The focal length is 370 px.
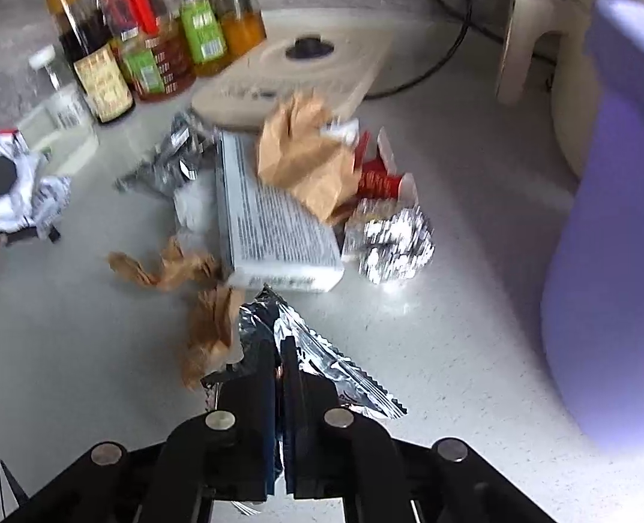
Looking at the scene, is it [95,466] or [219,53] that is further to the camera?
[219,53]

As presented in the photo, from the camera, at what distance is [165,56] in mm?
370

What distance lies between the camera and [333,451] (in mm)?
74

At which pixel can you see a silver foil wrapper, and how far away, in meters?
(321, 363), 0.146 meters

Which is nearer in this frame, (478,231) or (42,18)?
(478,231)

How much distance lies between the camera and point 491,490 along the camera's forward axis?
0.192 ft

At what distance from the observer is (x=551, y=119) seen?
0.987ft

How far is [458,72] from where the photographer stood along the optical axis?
0.364 m

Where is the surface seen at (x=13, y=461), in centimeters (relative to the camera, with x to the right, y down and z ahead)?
(-20.2, 14.1, 15.4)

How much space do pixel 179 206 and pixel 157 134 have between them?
187mm

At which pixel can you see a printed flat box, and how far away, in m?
[273, 219], 0.198 m

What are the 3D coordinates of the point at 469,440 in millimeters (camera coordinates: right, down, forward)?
(76, 88, 157)

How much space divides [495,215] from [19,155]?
0.935 ft

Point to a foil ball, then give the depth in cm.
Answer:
[393,243], 19.2 cm

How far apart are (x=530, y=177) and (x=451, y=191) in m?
0.075

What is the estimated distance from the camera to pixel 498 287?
8.10 inches

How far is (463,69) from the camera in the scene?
366 millimetres

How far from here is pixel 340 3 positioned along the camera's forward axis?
39.7 centimetres

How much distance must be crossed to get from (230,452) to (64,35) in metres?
0.473

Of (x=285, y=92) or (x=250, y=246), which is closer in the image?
(x=250, y=246)
